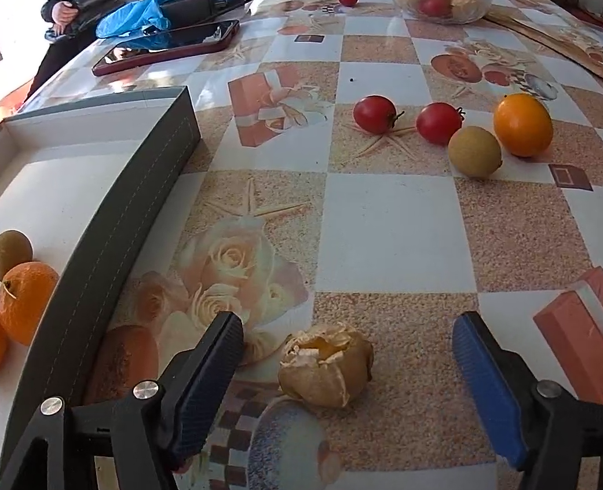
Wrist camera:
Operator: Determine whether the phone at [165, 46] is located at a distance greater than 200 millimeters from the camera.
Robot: yes
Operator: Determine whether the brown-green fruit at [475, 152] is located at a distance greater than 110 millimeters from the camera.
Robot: yes
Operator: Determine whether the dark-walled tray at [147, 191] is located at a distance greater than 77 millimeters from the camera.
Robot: yes
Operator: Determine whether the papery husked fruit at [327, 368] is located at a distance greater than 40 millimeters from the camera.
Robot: yes
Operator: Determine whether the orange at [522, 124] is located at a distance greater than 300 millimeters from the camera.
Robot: no
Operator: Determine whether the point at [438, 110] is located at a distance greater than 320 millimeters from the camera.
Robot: no
